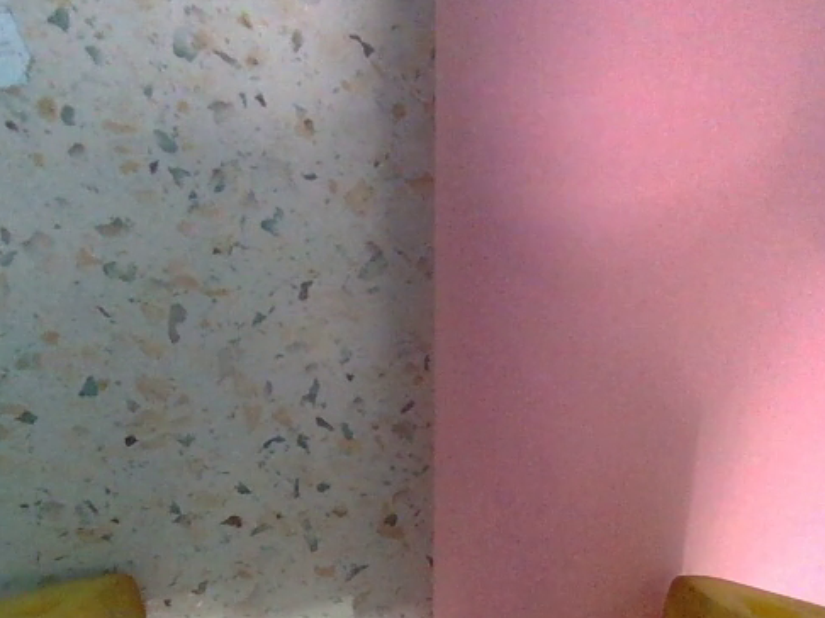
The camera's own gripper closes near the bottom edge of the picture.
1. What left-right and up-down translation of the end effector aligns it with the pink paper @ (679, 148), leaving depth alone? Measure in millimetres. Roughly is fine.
37 mm right, 59 mm up
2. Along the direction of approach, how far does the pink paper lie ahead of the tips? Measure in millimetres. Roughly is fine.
~25 mm
